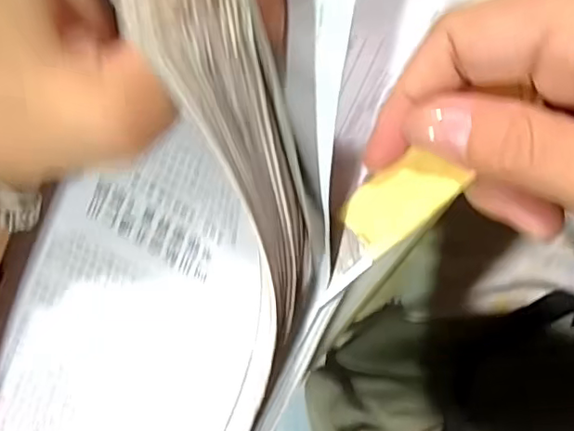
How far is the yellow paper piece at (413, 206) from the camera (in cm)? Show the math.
Opposite edges: (364, 252), (473, 171)
Physical span ≈ 3.9 cm
Apparent span = √((473 − 364)² + (252 − 171)²) = 136 px
Focal length ≈ 580 px
Depth = focal length × physical span ÷ apparent span = 580 × 3.9 ÷ 136 = 16.6 cm
